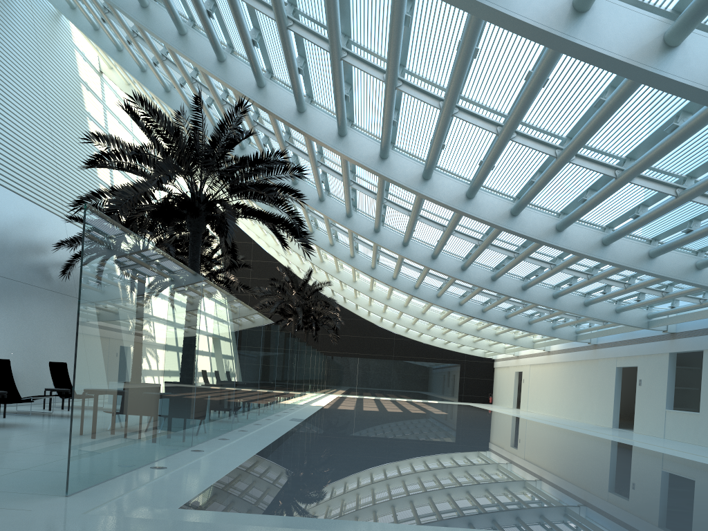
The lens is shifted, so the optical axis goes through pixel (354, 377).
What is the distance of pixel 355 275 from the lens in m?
28.5

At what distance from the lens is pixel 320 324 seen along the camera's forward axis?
130 ft

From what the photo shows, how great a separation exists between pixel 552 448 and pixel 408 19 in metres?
9.19

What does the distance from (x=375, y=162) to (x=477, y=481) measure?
23.4ft

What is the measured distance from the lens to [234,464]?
8.17 m

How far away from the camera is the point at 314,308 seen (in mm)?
31676

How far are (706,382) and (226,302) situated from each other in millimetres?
13089

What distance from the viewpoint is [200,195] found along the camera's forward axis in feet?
40.7

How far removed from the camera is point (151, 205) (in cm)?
1245

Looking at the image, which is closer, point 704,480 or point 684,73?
point 684,73

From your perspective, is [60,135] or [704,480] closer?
[704,480]

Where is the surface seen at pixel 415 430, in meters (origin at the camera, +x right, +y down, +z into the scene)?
(1.64, 1.40, 15.95)

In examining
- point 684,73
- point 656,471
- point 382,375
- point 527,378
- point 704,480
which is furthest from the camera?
point 382,375

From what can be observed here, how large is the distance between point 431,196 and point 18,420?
30.1 ft

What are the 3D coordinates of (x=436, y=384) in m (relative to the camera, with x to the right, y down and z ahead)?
(5.71, 0.44, 41.67)

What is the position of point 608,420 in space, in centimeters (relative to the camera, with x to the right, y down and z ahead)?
(954, 159, 2263)

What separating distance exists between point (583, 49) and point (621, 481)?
587 cm

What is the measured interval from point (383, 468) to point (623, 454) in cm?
695

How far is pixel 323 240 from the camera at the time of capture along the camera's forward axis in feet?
79.8

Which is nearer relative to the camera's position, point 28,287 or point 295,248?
point 28,287

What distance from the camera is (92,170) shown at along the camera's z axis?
22.0m

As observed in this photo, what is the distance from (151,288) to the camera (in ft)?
23.5

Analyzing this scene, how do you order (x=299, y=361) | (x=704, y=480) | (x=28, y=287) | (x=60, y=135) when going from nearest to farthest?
(x=704, y=480) → (x=28, y=287) → (x=60, y=135) → (x=299, y=361)
